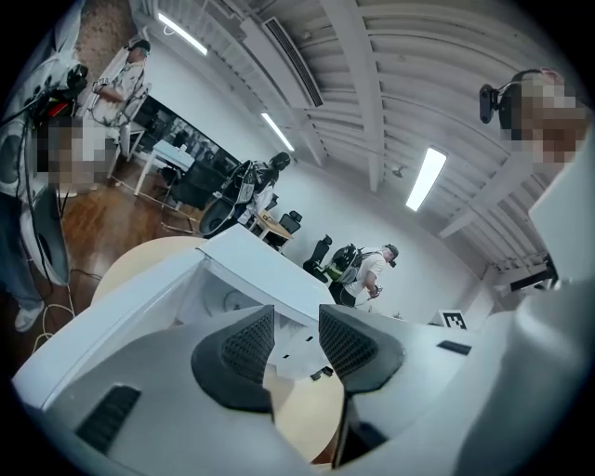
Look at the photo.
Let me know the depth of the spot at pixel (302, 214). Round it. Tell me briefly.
3.5 metres, roughly.
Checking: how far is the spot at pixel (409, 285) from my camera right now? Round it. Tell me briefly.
About 2.2 metres from the camera.
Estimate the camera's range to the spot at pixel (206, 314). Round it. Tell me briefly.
Approximately 0.3 metres.
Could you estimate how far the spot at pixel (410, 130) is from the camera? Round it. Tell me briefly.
Close to 1.3 metres.
